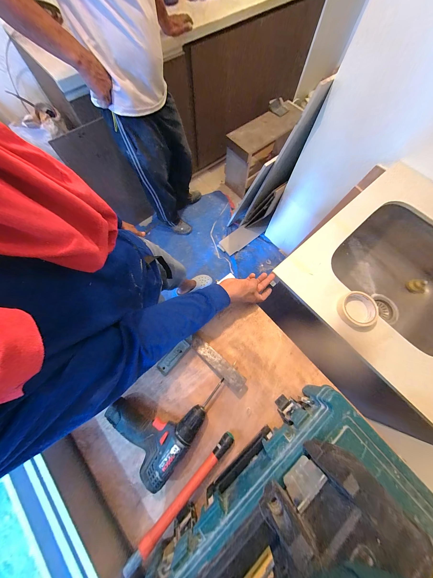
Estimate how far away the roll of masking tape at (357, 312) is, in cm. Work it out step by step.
Opposite edges: (337, 310), (378, 310)
Actual size ≈ 10.8 cm
Apparent size = 378 - 337 = 41 px
Focal length ≈ 190 px
Depth = focal length · actual size / apparent size = 190 · 10.8 / 41 = 50.0 cm
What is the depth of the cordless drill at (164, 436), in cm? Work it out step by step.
Opposite edges: (223, 379), (147, 490)
Actual size ≈ 30.0 cm
Apparent size = √((223 - 147)² + (490 - 379)²) = 135 px
Depth = focal length · actual size / apparent size = 190 · 30.0 / 135 = 42.2 cm
